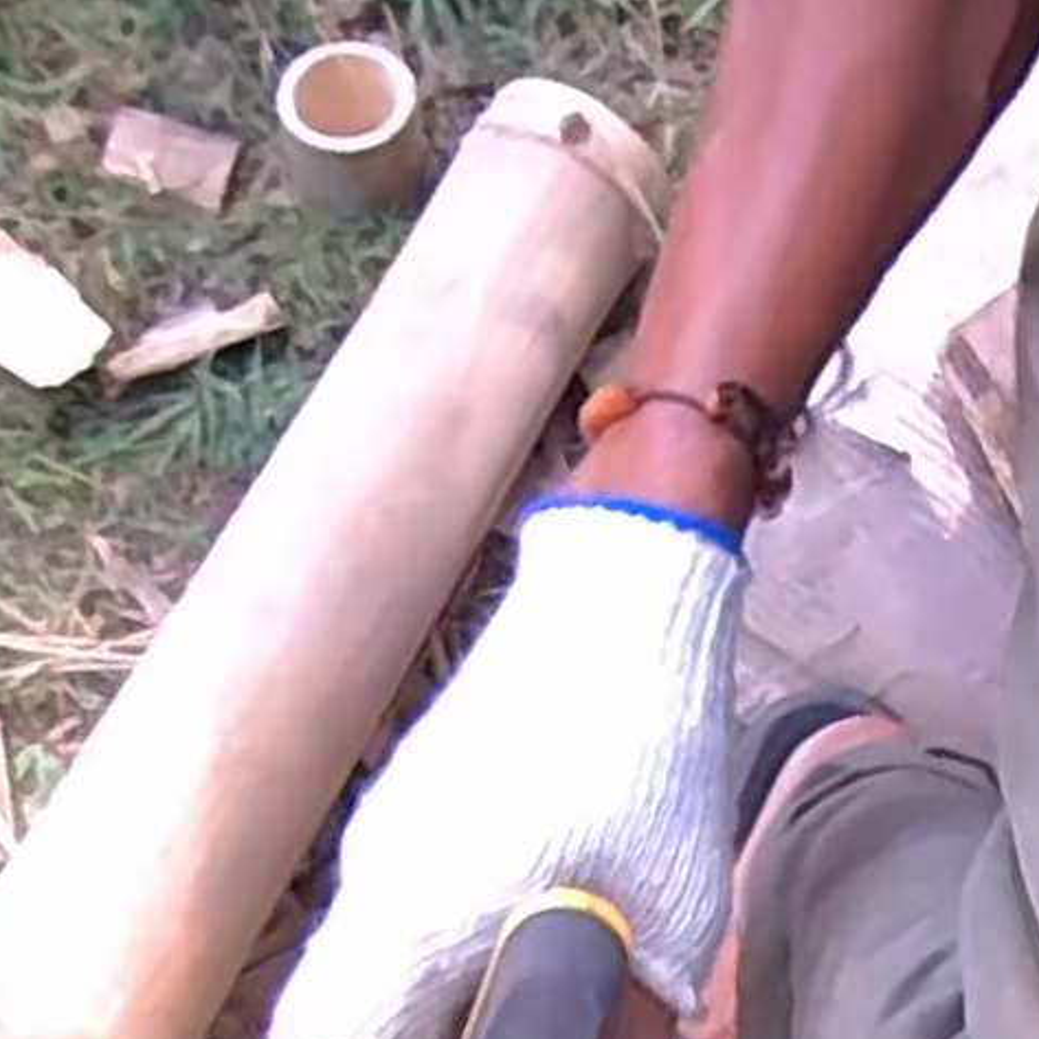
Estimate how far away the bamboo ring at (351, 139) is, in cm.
72.8
